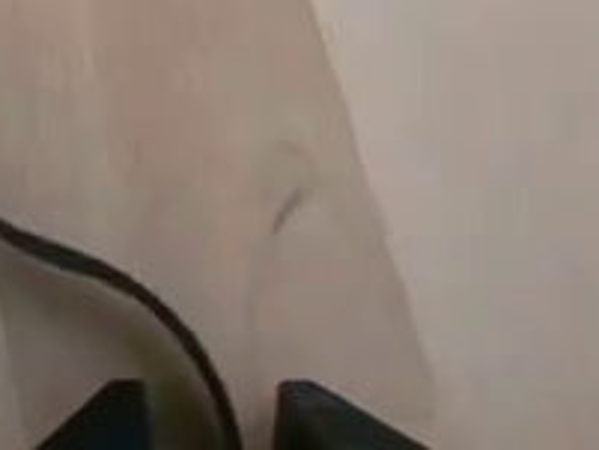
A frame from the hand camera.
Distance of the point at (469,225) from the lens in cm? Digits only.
12.5
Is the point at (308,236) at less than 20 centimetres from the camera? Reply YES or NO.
YES
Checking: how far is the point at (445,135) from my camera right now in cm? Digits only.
12.8
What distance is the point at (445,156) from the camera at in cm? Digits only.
12.7
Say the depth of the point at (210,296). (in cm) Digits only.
11.3
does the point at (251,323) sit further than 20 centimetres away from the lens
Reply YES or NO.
NO
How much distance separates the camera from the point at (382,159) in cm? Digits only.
12.4
